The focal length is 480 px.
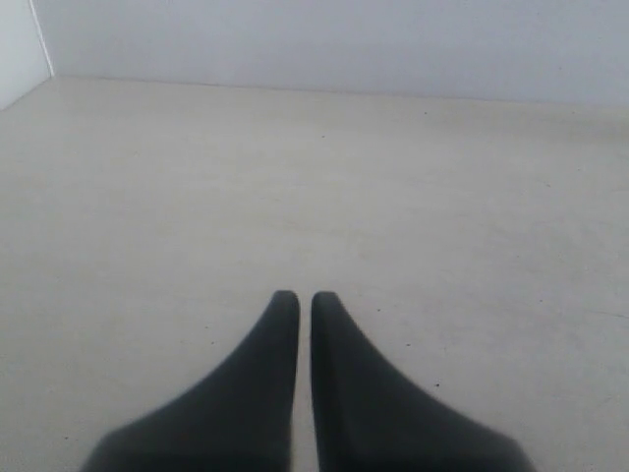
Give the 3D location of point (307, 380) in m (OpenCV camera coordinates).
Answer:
(-0.001, 0.037, 0.109)

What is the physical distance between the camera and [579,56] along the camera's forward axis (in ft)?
1.99

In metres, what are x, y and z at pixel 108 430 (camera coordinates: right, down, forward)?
(-0.115, 0.122, 0.275)

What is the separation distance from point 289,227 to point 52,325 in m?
0.19

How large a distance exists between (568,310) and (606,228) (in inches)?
4.67

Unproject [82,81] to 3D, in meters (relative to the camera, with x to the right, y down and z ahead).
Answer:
(-0.331, -0.191, 0.702)

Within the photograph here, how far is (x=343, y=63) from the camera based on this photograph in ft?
2.11

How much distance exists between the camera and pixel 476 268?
382mm

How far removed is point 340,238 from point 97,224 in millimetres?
214

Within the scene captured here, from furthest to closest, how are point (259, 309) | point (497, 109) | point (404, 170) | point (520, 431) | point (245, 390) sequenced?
1. point (497, 109)
2. point (404, 170)
3. point (259, 309)
4. point (520, 431)
5. point (245, 390)

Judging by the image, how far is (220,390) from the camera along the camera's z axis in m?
0.07

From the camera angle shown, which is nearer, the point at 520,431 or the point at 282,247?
the point at 520,431

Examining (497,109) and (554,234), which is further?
(497,109)

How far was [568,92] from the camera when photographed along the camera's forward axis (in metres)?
0.64

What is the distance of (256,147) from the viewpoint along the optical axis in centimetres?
54.4

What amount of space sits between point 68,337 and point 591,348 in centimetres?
34.7

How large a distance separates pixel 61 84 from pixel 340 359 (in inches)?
29.09

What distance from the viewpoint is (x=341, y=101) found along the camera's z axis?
25.32 inches

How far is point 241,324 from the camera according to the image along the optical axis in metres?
0.34

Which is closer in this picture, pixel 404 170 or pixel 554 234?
pixel 554 234

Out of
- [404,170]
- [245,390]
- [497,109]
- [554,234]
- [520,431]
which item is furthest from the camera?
[497,109]

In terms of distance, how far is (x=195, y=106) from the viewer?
2.076 ft

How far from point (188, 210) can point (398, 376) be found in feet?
1.28
